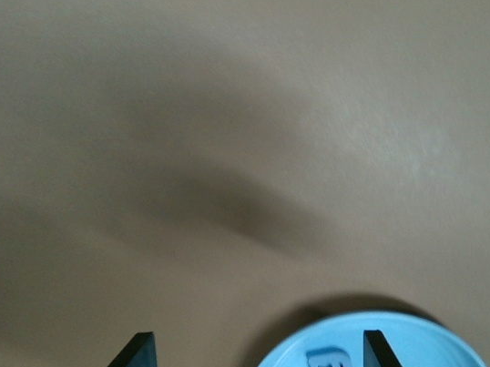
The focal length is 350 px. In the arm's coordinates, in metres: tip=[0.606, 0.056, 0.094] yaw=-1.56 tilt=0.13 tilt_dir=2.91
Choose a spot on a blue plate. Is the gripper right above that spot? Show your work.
Blue plate: pixel (427, 352)
Spot straight below the gripper: (271, 256)
Error right in the picture: about 0.119 m
Error up in the picture: about -0.077 m
Picture right, in the arm's axes = (cos(yaw), sin(yaw)) = (cos(-1.56), sin(-1.56)) = (0.011, -1.000)
Picture up, in the arm's axes = (-sin(yaw), cos(yaw)) = (1.000, 0.011)
Move = error right * picture right + error up * picture up = 0.119 * (0.011, -1.000) + (-0.077) * (1.000, 0.011) = (-0.076, -0.120) m
Goal = tip + move = (0.606, 0.056) + (-0.076, -0.120) = (0.530, -0.064) m
Distance to move = sqrt((-0.076)^2 + (-0.120)^2) = 0.142 m
Lined up (within 0.02 m)? 0.142 >= 0.02, so no
